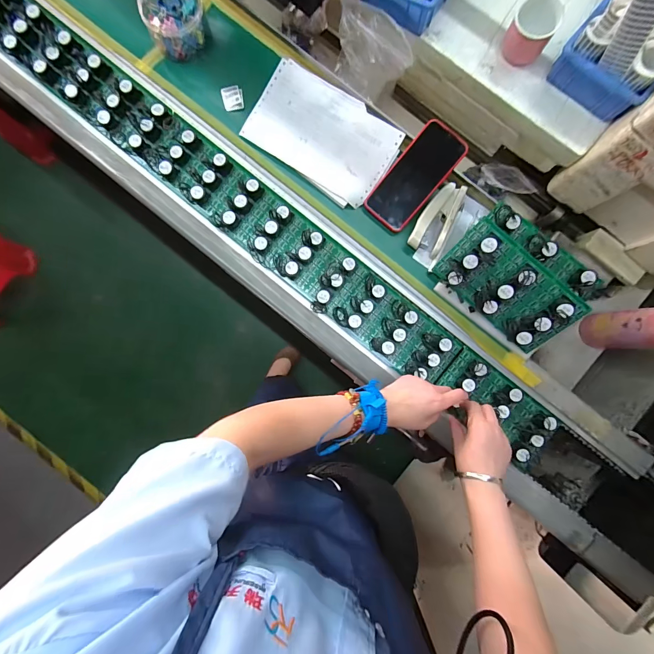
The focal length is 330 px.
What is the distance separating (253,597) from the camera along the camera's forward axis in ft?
0.64

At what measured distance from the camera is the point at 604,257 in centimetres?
61.4

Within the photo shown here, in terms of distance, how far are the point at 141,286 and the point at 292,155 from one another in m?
1.07

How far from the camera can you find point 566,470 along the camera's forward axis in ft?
2.24

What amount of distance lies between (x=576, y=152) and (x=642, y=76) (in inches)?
3.91

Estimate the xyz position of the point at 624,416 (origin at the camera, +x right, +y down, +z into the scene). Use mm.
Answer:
(568, 172, 671)

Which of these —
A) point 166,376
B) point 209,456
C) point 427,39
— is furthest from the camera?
point 166,376

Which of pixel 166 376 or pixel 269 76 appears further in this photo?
pixel 166 376

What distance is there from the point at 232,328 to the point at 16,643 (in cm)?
128.7

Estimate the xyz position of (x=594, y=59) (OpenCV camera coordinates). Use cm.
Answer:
(35.7, -35.9, 47.7)

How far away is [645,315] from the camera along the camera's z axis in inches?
21.96

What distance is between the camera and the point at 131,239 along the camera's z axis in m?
1.33

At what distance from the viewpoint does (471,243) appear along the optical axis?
0.52 m

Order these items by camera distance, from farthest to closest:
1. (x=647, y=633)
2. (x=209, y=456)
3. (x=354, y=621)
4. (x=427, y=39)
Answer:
(x=427, y=39), (x=647, y=633), (x=209, y=456), (x=354, y=621)

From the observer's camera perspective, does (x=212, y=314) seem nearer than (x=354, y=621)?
No

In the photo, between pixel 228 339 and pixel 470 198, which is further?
pixel 228 339

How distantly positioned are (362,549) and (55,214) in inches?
69.71

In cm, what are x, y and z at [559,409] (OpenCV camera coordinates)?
(37.9, 13.6, 56.9)

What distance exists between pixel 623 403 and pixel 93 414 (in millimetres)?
1576

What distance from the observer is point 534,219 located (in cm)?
68.3

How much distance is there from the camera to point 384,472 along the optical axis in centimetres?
130.0

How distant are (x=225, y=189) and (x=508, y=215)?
45.5 centimetres

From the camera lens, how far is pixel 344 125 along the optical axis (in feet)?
1.84
